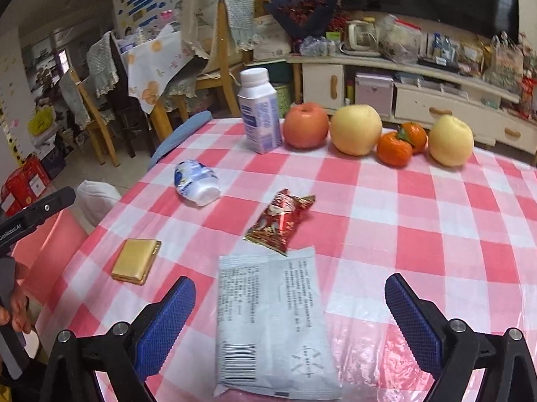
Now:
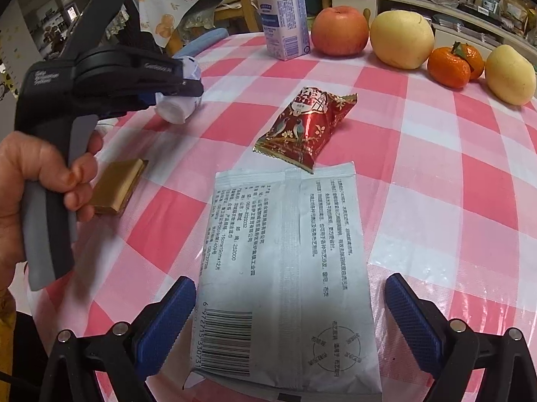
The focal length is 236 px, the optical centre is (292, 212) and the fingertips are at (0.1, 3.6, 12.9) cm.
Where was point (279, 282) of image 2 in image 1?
[269, 326]
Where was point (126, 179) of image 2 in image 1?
[144, 255]
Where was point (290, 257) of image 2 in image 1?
[275, 311]
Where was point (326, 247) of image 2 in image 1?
[297, 303]
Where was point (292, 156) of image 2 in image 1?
[272, 244]
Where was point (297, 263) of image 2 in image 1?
[280, 314]
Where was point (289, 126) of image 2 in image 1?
[268, 223]
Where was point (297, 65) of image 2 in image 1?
[272, 159]
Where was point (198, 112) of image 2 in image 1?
[196, 202]
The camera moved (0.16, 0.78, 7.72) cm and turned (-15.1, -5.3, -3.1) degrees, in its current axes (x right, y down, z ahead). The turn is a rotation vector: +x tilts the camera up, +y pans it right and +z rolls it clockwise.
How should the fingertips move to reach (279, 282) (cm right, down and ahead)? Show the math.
Match in image 1: (269, 326)
Lens distortion: too large to triangulate
Depth: about 10.7 cm
Right of the camera = (x - centre x) * depth / focal length = (279 - 292) * 10.7 / 236 = -0.6 cm
Down from the camera = (y - centre y) * depth / focal length = (282 - 212) * 10.7 / 236 = 3.2 cm
Offset = (right, down, depth) - fingertips = (-0.6, 3.2, 10.7) - (0.1, 3.6, 12.9) = (-0.7, -0.4, -2.2) cm
Is that point where the fingertips would close? yes
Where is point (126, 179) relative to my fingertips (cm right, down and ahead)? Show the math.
Match in image 1: (144, 255)
Lens distortion: too large to triangulate
Depth: about 17.3 cm
Right of the camera: about -15.0 cm
Down from the camera: about -3.0 cm
Offset = (right, down, depth) - fingertips = (-15.0, -3.0, 17.3) - (0.1, 3.6, 12.9) = (-15.1, -6.6, 4.4) cm
Is that point where the fingertips would close? no
